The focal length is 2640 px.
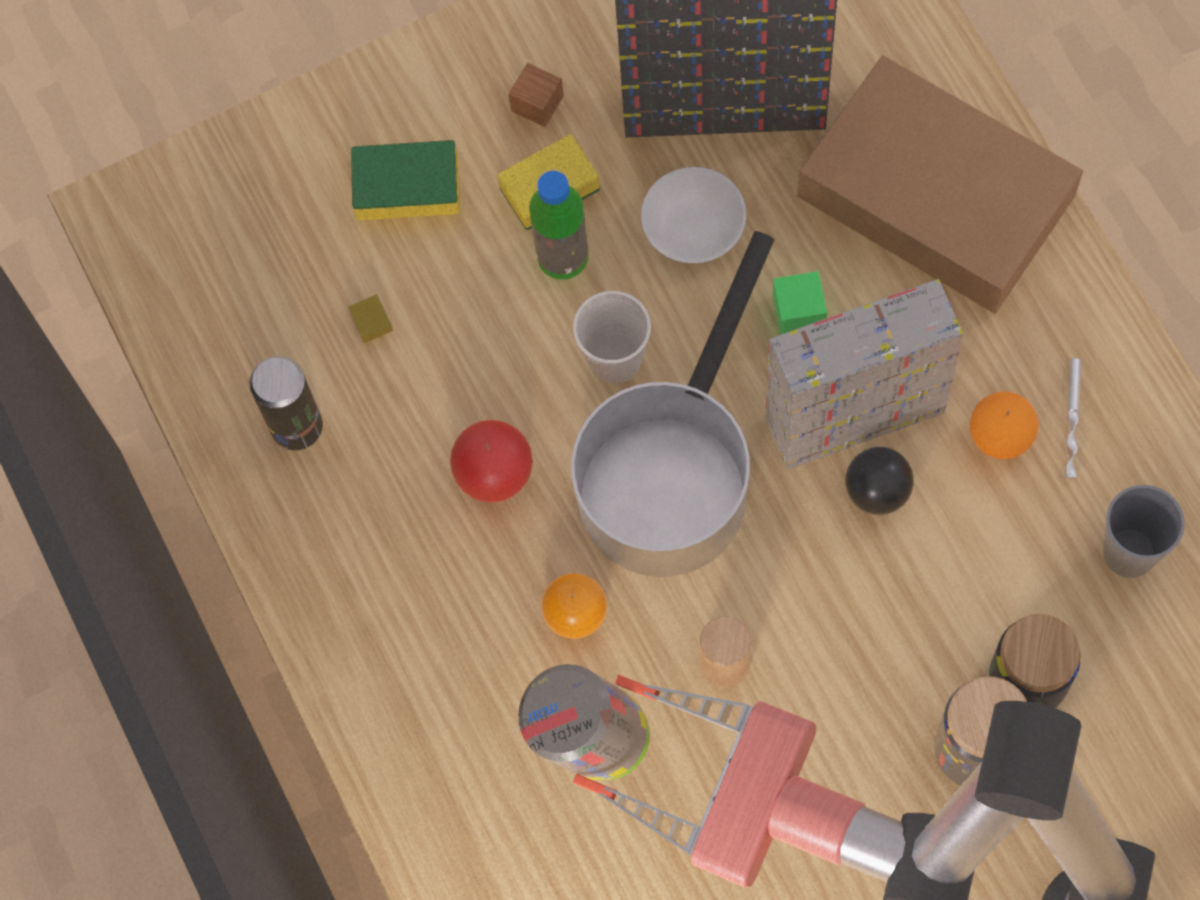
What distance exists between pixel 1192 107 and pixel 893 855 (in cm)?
169.7

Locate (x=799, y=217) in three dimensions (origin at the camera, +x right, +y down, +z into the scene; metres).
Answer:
(0.204, -0.237, 2.691)

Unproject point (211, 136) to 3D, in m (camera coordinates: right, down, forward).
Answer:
(-0.405, -0.327, 2.750)

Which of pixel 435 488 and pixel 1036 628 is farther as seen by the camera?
pixel 435 488

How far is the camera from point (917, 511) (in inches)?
101.70

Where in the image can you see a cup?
(612, 335)

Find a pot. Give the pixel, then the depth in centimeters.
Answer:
[669, 458], 260.8 centimeters

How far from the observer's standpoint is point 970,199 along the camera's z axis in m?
2.622

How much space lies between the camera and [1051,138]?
3.503 m

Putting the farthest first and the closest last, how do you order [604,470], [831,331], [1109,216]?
[1109,216] → [604,470] → [831,331]

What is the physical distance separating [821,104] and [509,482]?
0.506 meters

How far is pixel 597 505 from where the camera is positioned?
8.513 ft

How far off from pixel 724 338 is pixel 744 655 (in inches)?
12.24

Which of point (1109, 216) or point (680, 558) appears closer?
point (680, 558)

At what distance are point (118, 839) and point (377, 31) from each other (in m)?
1.145

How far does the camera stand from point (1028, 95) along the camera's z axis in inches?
138.77

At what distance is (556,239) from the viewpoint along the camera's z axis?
2.584m

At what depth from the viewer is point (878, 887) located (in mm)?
2464

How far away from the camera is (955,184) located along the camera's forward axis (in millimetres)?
2628
